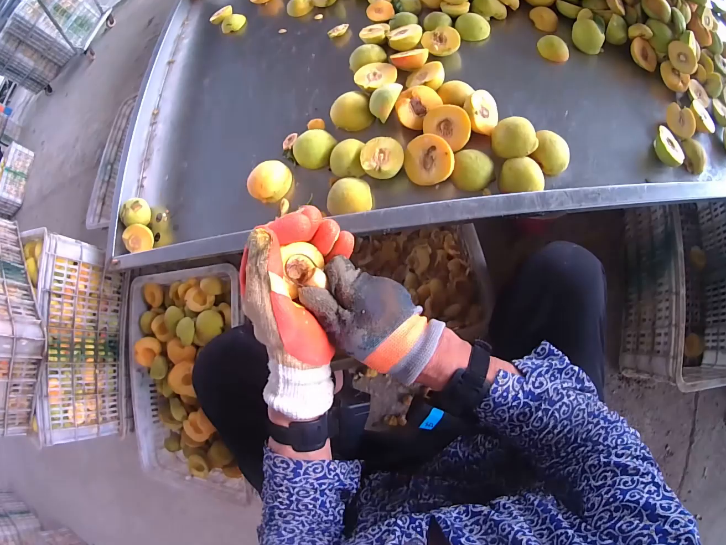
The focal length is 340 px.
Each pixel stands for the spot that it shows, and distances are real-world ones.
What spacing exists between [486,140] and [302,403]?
1.339 feet

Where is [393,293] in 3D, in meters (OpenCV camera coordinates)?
(0.029, 0.020, 0.320)

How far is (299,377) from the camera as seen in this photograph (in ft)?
0.972

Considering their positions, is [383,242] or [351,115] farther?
[383,242]

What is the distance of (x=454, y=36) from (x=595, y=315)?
0.467m

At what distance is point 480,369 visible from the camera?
29.1 cm

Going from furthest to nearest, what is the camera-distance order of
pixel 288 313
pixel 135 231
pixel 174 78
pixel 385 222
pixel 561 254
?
pixel 174 78, pixel 135 231, pixel 385 222, pixel 561 254, pixel 288 313

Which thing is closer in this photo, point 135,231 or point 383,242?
point 135,231

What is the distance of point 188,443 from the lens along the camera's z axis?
67.1 centimetres

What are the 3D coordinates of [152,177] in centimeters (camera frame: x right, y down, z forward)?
(-43.6, -19.6, 59.1)

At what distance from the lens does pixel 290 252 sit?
31.3cm

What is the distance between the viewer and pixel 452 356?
0.993ft

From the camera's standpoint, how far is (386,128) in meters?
0.501

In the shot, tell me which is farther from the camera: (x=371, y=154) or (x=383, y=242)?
(x=383, y=242)

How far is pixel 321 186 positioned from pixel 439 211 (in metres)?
0.192

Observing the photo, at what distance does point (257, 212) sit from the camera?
1.724 ft

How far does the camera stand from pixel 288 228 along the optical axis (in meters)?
0.302

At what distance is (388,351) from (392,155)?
26.8 centimetres

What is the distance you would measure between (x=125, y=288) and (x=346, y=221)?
669 mm

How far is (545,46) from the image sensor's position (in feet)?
1.372

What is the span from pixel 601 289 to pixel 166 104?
882 millimetres

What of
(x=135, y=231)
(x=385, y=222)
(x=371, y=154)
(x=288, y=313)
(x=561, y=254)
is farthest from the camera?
(x=135, y=231)

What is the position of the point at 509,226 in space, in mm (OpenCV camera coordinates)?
(350, -106, 755)
